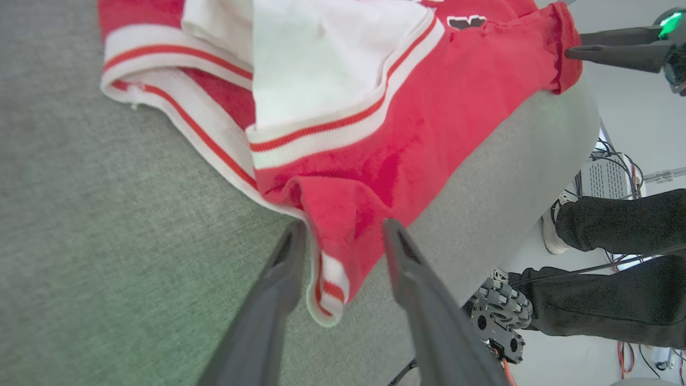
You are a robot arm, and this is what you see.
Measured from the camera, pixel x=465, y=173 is 197 mm away.
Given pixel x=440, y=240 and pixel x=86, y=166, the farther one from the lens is pixel x=440, y=240.
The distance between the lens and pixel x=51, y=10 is 101 mm.
